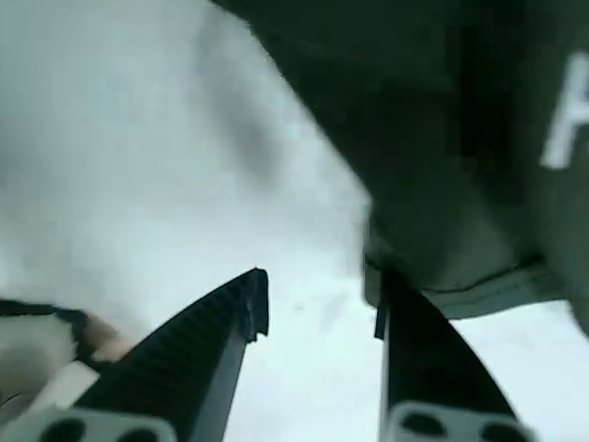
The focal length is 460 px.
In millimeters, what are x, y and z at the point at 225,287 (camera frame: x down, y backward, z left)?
(18, -126, 19)

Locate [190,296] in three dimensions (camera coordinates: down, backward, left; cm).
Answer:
(2.9, -17.4, 4.0)

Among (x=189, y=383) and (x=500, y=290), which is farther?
(x=500, y=290)

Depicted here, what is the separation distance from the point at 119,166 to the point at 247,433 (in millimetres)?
151

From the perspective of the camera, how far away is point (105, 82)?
0.416ft

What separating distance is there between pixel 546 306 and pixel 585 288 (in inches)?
0.55

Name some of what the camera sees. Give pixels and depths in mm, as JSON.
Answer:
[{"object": "black shirt", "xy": [445, 109], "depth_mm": 109}]

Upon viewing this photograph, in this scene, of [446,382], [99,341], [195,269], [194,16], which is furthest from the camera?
[99,341]

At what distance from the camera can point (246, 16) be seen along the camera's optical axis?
107mm

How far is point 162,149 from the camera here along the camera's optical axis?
136 millimetres

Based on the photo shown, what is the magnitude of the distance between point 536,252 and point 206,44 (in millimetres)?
104

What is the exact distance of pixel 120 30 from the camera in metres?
0.117

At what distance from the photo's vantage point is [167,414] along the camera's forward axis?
0.081 m

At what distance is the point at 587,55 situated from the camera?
9.4 cm

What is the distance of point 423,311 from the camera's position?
0.115m

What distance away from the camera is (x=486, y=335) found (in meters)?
0.150

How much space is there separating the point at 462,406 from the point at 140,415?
5.6 cm

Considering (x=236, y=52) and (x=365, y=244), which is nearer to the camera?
(x=236, y=52)
